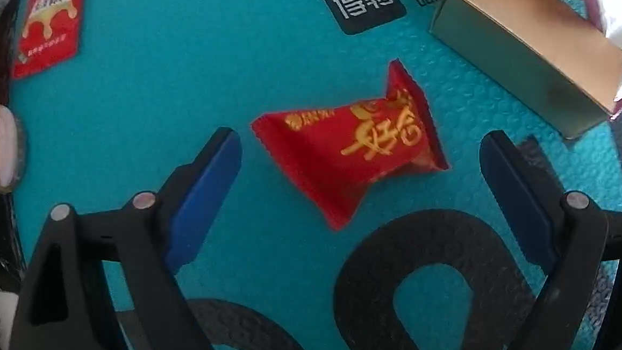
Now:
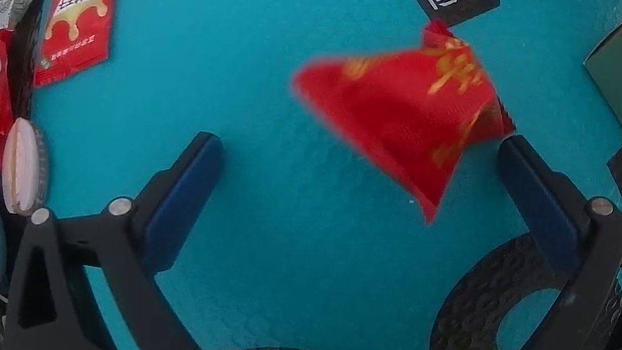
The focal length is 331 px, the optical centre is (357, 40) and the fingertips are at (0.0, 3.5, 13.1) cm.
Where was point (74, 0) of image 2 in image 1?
[48, 2]
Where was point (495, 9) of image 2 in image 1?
[401, 18]
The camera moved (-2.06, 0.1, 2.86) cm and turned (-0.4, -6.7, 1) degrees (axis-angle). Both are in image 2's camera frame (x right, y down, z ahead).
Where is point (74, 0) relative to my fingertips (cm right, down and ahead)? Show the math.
In image 1: (48, 2)
Lens distortion: too large to triangulate
Depth by eye: about 14.1 cm
Right of the camera: about -16.8 cm
Down from the camera: about -2.4 cm
From the fingertips = (right, down, depth) - fingertips = (-16.8, -2.4, 14.1) - (0.0, 3.5, 13.1) = (-16.8, -5.9, 1.0) cm
Between the fingers? no
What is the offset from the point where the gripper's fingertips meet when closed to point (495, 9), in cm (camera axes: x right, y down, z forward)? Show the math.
In image 1: (401, 18)
Lens distortion: too large to triangulate
Depth by eye: about 14.5 cm
Right of the camera: about 6.4 cm
Down from the camera: about -1.4 cm
From the fingertips = (right, down, depth) - fingertips = (6.4, -1.4, 14.5) - (0.0, 3.5, 13.1) = (6.4, -4.9, 1.4) cm
Between the fingers? no
